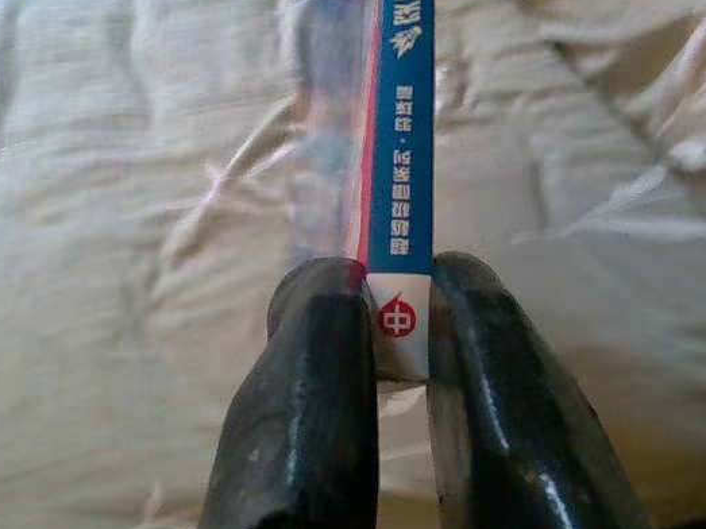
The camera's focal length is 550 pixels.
From the lens, the thin blue-and-red book at column 405, row 95 is about 102 mm away.
The camera is separated from the spot at pixel column 143, row 521 by 299 mm.
From the thin blue-and-red book at column 405, row 95 to the spot at pixel column 143, row 521 it is 288 mm.
From the lens, the spot at pixel column 528, row 335 is about 70 mm away.
